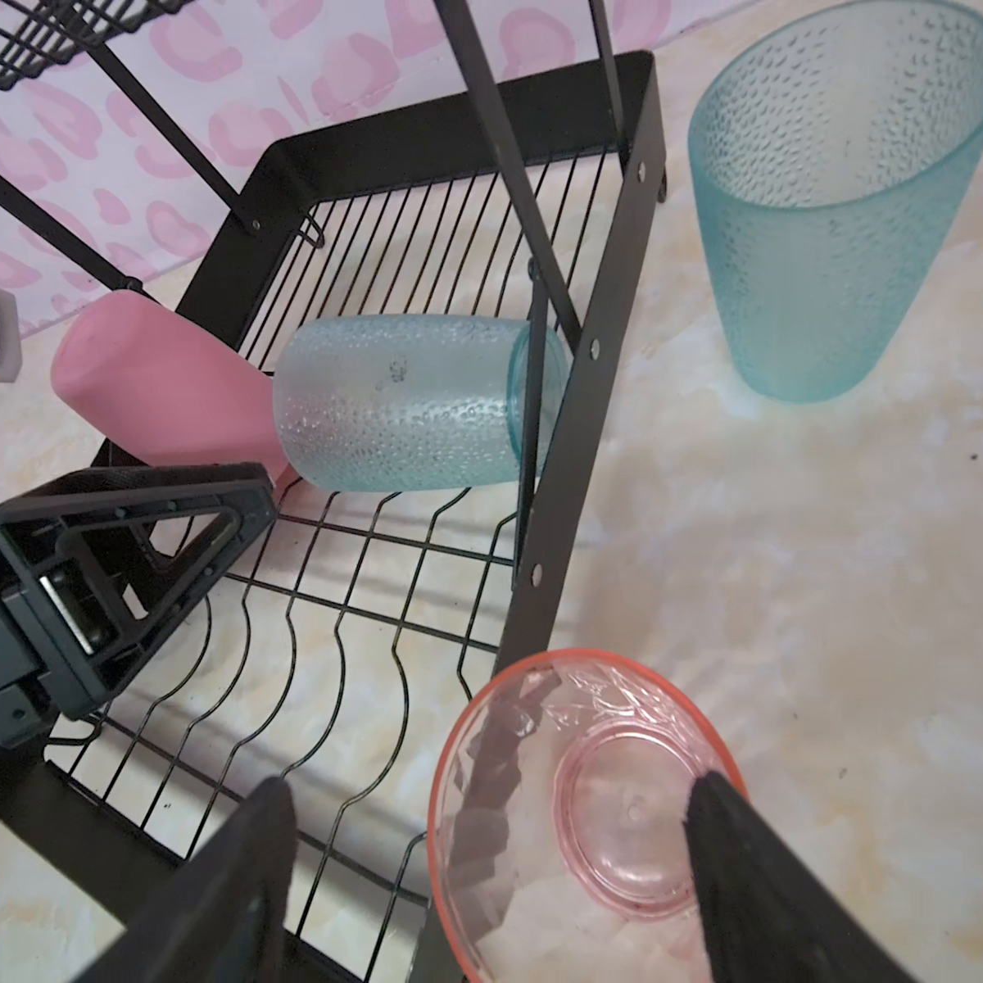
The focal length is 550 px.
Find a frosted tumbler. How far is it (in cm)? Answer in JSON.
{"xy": [841, 124], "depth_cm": 19.6}
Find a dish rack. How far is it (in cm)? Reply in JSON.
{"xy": [437, 595], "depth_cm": 27.4}
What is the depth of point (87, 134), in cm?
47.2
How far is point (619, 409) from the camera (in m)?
0.278
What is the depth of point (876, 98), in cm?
18.4
